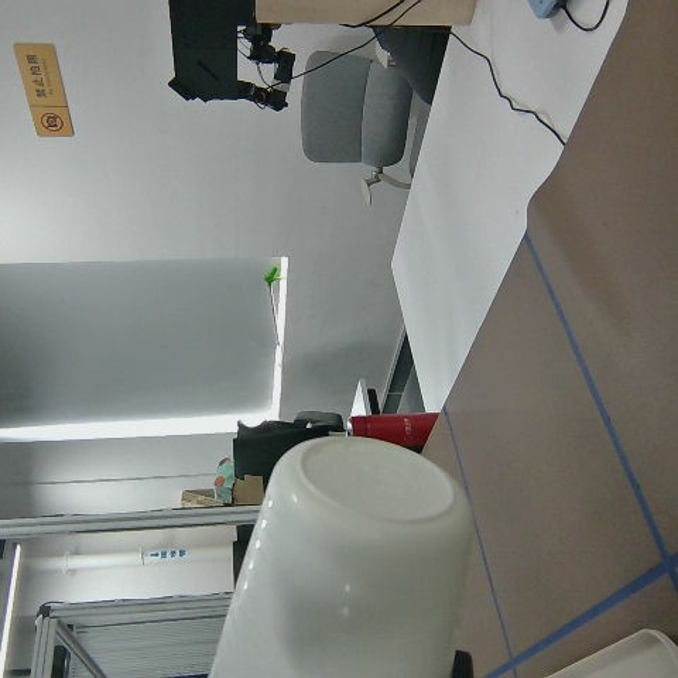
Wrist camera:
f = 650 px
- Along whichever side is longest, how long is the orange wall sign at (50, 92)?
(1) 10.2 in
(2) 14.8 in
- 2
